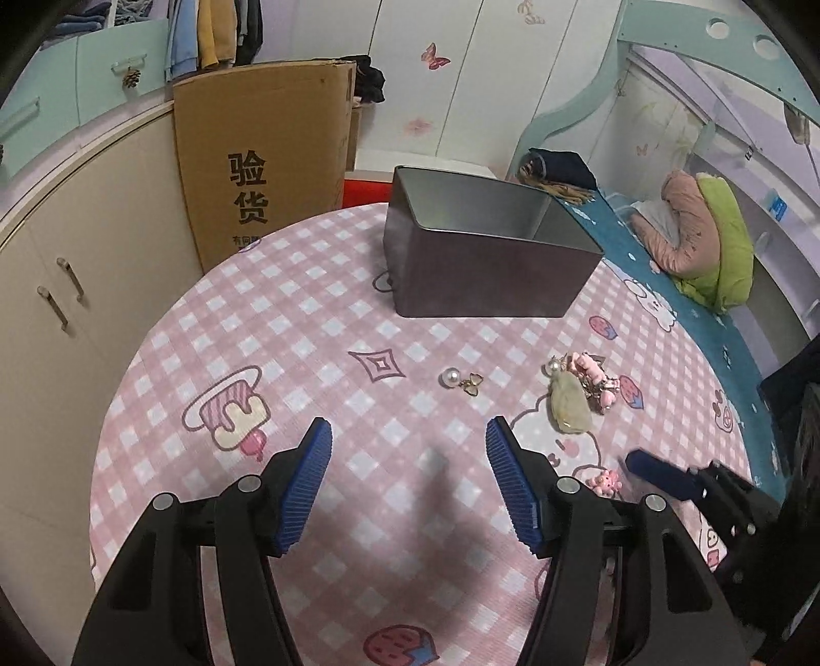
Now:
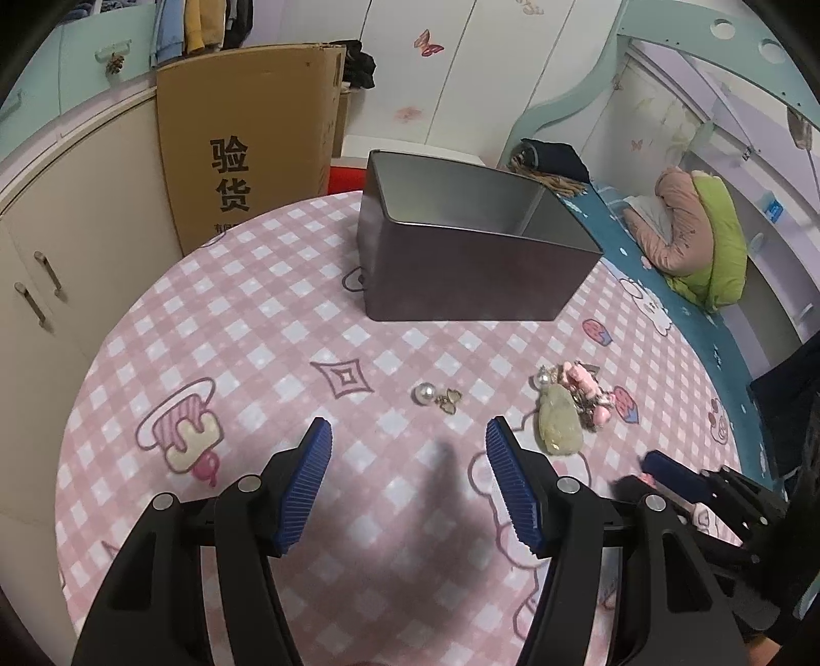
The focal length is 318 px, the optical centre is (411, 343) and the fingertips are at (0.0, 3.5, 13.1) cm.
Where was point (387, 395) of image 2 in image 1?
[418, 380]
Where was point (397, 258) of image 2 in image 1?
[424, 262]
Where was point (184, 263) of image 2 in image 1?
[223, 267]
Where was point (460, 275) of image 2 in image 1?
[479, 275]
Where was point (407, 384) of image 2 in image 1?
[434, 371]
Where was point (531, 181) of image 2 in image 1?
[539, 191]
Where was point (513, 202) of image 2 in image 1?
[523, 210]
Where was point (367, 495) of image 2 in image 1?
[401, 467]
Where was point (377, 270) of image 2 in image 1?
[406, 273]
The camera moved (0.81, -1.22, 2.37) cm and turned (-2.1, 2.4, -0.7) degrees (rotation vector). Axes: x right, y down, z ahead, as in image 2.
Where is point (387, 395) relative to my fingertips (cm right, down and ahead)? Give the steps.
Same point in image 1: (418, 380)
Lens distortion: small
With the camera's turn undone = (418, 380) rotated by (2.1, -2.4, 0.7) degrees = (404, 368)
Parallax in y = 368 - 395 = -27 px
Pixels from centre = 368 - 343 = 25 px
Depth = (focal length * move down - pixels from centre * move ahead) / parallax = (318 * (-1.22) - 25 * 2.37) / (-27) = (-387.96 - 59.25) / (-27) = -447.21 / (-27) = 16.6 cm
Right of the camera = (x - centre x) * depth / focal length = (387 - 411) * 16.6 / 318 = -1.3 cm
Down from the camera = (y - centre y) * depth / focal length = (395 - 343) * 16.6 / 318 = 2.7 cm
From the fingertips = (right, down, depth) - fingertips = (-1.3, 2.7, 16.6) - (0.0, 3.5, 13.1) = (-1.3, -0.8, 3.5) cm
Between the fingers? no
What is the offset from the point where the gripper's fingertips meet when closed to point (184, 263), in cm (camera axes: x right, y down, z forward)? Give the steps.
Same point in image 1: (223, 267)
Lens distortion: too large to triangulate
Depth ~ 18.0 cm
Right of the camera ~ -16.4 cm
Down from the camera ~ -5.7 cm
From the fingertips = (right, down, depth) - fingertips = (-16.4, -5.7, 18.0) - (0.0, 3.5, 13.1) = (-16.4, -9.2, 4.9) cm
Between the fingers? no
